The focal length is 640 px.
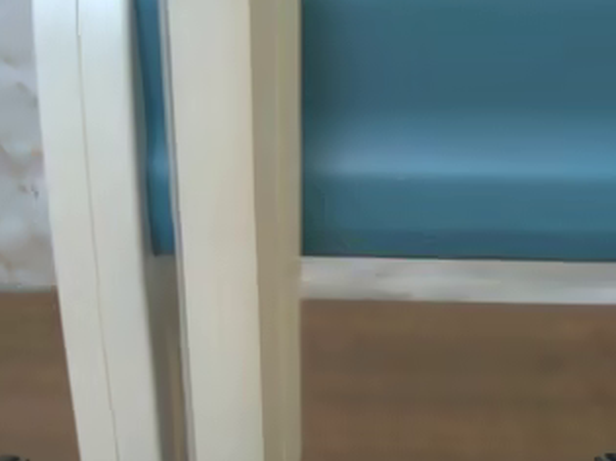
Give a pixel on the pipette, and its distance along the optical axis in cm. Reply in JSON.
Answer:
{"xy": [231, 204], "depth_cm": 11.8}

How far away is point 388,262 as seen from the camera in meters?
0.48

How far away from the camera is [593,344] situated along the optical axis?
43.4 cm

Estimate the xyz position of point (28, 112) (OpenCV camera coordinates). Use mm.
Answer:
(-195, -82, 450)

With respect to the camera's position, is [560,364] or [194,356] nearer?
[194,356]

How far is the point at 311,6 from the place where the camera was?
0.13 m

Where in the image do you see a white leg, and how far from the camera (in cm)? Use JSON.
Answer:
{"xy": [94, 262], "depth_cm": 14.1}

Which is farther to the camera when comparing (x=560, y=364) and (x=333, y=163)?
(x=560, y=364)

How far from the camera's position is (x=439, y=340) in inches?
17.51

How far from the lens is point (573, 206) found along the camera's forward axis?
13.2cm

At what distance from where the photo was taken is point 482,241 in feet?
0.45

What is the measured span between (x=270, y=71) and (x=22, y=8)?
0.37m

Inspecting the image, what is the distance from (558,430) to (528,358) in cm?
6.6

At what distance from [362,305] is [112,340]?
13.83 inches

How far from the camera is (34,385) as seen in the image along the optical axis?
416mm

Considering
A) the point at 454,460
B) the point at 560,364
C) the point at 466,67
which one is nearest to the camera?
the point at 466,67

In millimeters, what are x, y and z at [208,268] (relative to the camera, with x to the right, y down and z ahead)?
(-19, 7, 122)

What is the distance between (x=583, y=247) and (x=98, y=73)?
10.6cm

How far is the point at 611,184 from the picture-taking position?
0.426 ft
